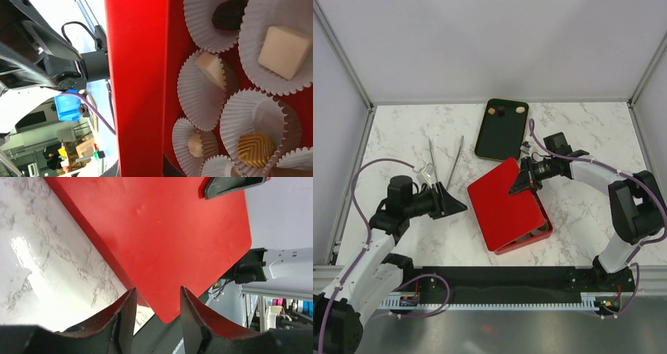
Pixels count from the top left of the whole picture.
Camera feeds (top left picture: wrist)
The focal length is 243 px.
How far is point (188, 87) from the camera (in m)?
0.26
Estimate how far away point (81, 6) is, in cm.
66.2
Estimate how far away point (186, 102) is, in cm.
25.9
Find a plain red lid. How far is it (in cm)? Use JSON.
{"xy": [136, 60], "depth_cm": 5.3}
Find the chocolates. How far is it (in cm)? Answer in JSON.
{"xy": [284, 48], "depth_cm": 15.6}
